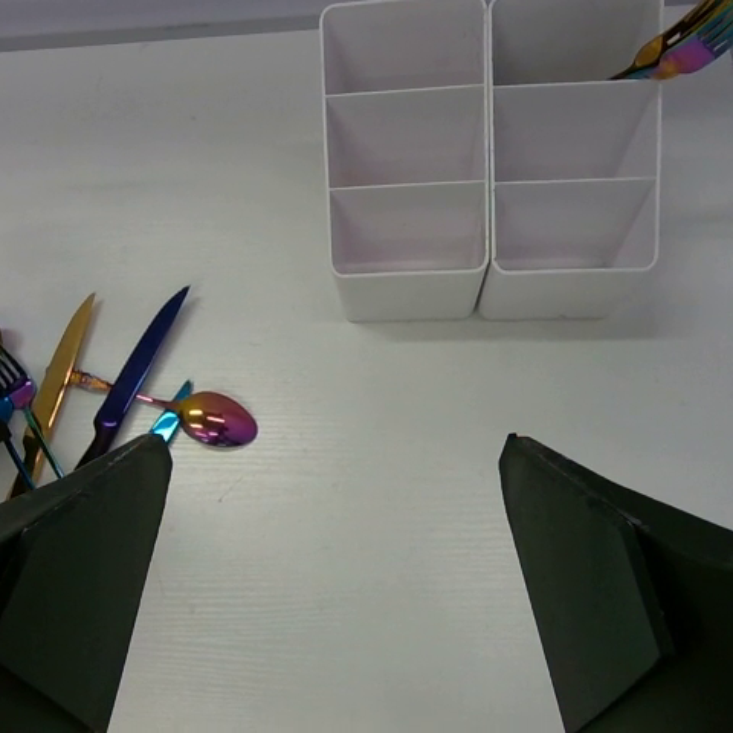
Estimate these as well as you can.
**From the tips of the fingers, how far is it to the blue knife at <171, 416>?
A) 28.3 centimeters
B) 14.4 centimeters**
A)

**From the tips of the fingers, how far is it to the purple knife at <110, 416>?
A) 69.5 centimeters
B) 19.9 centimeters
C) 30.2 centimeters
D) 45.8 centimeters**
C)

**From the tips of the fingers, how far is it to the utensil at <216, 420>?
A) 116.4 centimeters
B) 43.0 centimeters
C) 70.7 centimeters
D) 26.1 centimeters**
D)

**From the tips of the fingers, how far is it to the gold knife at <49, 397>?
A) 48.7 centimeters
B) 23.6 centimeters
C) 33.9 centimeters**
C)

